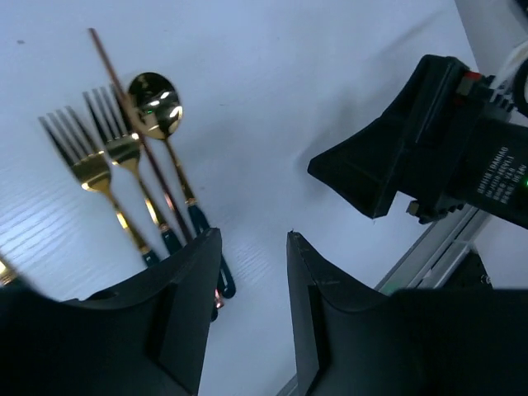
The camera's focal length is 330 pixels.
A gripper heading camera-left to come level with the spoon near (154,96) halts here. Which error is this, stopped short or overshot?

Stopped short

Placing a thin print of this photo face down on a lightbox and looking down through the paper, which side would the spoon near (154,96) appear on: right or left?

Right

